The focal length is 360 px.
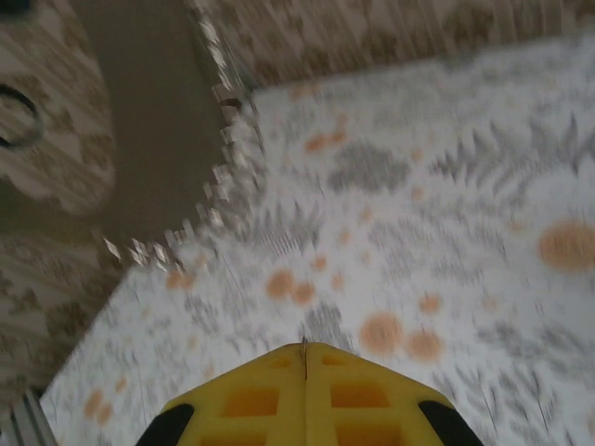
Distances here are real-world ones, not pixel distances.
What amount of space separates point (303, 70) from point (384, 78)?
0.729ft

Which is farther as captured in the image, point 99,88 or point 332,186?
point 99,88

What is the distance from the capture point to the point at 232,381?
2.81 inches

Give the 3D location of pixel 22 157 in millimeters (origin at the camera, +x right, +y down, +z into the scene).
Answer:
(-450, -106, 582)

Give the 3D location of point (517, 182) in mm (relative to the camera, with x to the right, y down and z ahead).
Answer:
(208, -39, 345)

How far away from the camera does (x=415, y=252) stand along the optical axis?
364mm

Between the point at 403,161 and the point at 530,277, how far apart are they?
0.664 feet

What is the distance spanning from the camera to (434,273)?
340 millimetres

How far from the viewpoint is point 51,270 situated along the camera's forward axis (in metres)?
0.631

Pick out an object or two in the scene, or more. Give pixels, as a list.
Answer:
- blurred chain [226, 102]
- key [304, 346]

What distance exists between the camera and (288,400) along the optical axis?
0.065 metres

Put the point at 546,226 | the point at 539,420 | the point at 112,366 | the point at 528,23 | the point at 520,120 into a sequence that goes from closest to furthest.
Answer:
the point at 539,420 → the point at 546,226 → the point at 520,120 → the point at 528,23 → the point at 112,366

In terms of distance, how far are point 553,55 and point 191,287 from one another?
0.548 meters

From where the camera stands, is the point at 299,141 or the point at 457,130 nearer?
the point at 457,130

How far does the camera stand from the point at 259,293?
17.82 inches

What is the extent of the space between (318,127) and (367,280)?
303 millimetres

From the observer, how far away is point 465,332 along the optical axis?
0.297 metres

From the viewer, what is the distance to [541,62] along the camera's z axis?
41.1 centimetres
